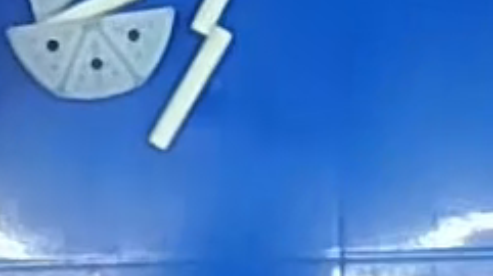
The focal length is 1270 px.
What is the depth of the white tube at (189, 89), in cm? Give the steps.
Endpoints: (224, 28), (155, 149)
Physical size ~ 3.5 cm
Apparent size = sqrt((224 - 155)**2 + (149 - 28)**2) = 139 px
Depth = focal length * physical size / apparent size = 1270 * 3.5 / 139 = 32.0 cm
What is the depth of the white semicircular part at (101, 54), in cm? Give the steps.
Endpoints: (10, 48), (173, 29)
Physical size ~ 4.1 cm
Apparent size = sqrt((173 - 10)**2 + (48 - 29)**2) = 164 px
Depth = focal length * physical size / apparent size = 1270 * 4.1 / 164 = 31.8 cm
